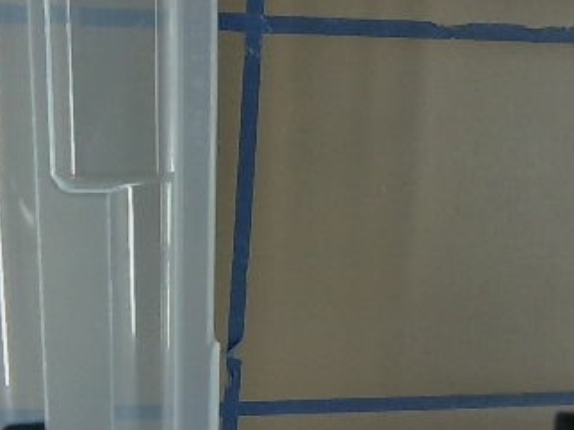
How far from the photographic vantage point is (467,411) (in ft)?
1.85

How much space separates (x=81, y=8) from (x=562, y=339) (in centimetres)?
36.8

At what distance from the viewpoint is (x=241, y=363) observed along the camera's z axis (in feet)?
1.71

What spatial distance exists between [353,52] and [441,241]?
0.13m

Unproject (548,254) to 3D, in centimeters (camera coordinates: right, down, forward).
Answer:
(16.3, 2.4, 53.5)

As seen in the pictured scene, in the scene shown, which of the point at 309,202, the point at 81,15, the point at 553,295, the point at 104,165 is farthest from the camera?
the point at 553,295

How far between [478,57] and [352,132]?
0.09 meters

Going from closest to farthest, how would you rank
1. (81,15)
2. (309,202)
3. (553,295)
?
(81,15) → (309,202) → (553,295)

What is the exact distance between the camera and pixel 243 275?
0.50m

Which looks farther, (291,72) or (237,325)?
(237,325)

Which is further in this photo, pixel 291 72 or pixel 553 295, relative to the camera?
pixel 553 295

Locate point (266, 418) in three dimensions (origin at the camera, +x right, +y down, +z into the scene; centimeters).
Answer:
(-1.3, 12.7, 53.7)

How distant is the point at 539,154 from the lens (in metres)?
0.51

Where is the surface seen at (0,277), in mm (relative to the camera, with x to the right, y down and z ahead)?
(-165, 36, 474)

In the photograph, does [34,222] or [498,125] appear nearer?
[34,222]

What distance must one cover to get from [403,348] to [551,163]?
0.15 metres

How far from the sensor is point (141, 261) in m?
0.48

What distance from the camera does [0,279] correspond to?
47.4 centimetres

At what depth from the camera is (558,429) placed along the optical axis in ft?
0.49

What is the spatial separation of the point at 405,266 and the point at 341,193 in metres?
0.06

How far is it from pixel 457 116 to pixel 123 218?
204 millimetres

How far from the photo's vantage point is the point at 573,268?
54.2 centimetres

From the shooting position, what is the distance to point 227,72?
0.46 meters
